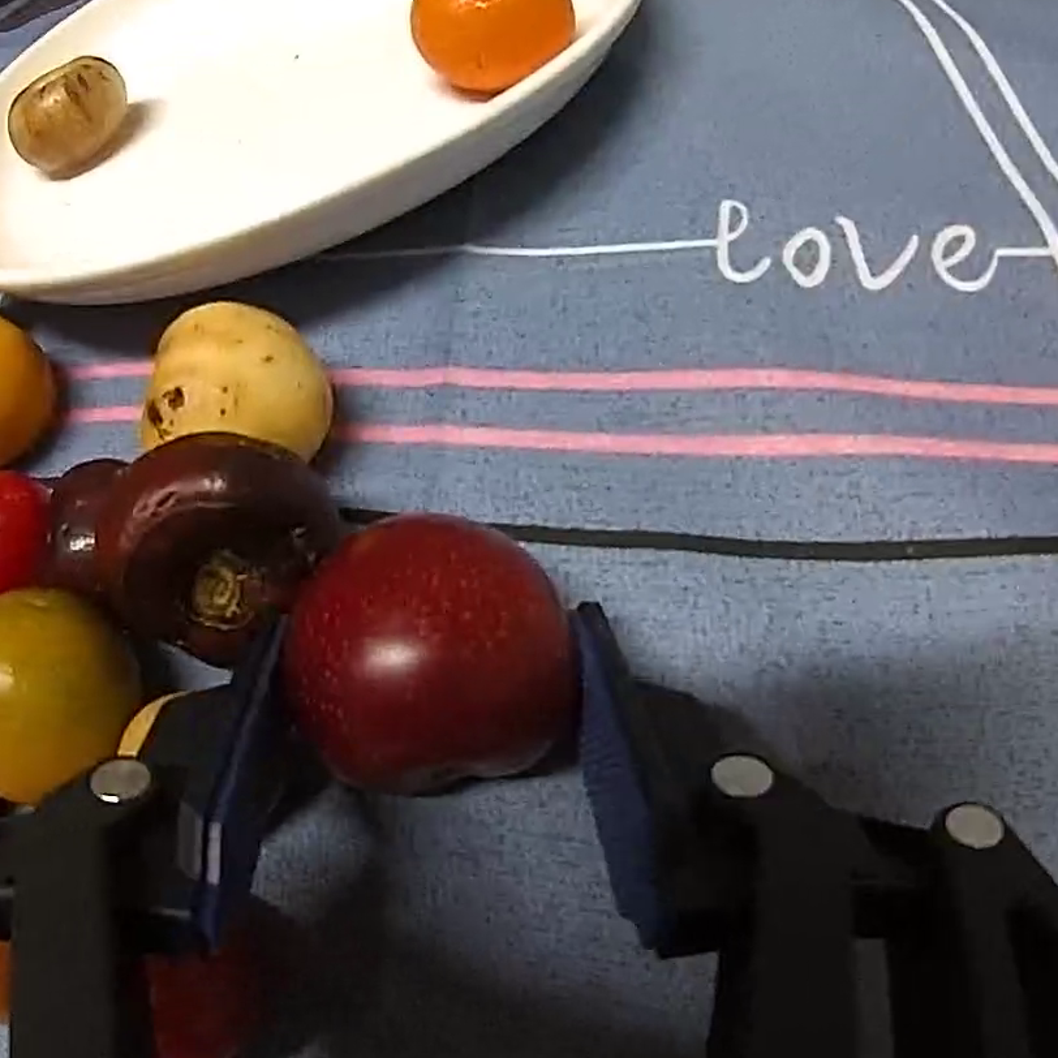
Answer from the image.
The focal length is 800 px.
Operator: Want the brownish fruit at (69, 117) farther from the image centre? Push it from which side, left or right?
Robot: right
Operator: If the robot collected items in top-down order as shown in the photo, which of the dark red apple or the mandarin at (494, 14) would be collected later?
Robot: the dark red apple
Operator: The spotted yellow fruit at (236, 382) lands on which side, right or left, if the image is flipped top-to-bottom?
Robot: left
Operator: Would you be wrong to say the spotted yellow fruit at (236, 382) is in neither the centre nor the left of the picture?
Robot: yes
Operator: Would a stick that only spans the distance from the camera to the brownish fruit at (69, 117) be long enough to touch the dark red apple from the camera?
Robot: yes
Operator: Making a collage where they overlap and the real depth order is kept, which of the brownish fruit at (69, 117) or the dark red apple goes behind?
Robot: the brownish fruit
